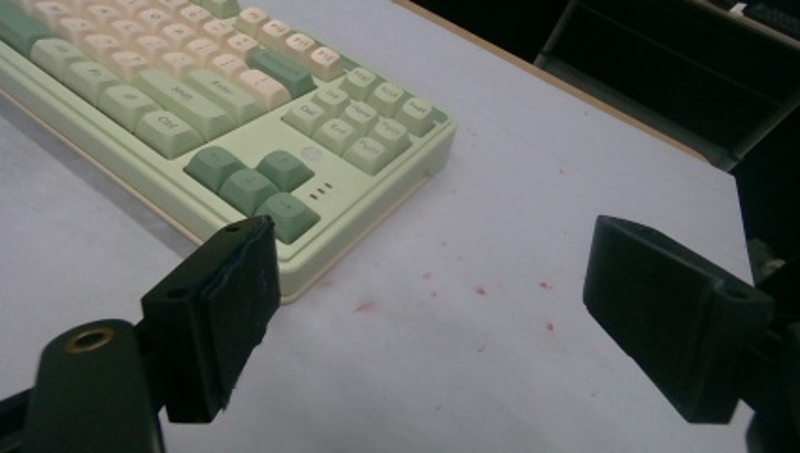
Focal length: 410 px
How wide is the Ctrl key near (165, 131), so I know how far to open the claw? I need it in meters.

~0.016 m

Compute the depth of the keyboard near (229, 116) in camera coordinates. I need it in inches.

~7.5 in

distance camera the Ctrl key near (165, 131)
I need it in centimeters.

~16.9 cm

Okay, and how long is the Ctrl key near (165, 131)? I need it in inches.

~0.9 in

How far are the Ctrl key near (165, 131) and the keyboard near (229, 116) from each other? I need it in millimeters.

~30 mm

